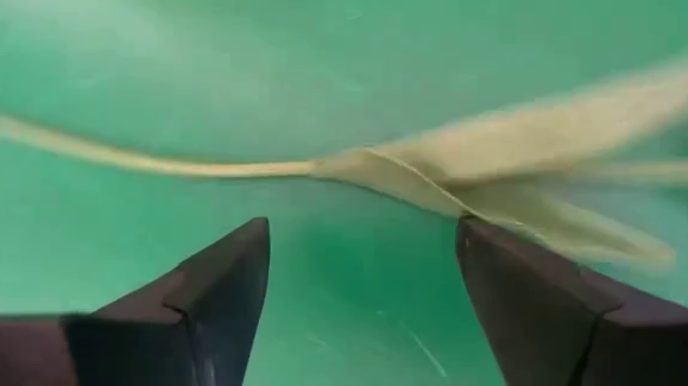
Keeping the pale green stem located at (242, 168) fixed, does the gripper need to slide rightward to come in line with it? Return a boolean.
False

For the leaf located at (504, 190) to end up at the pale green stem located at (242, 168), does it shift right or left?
Left.

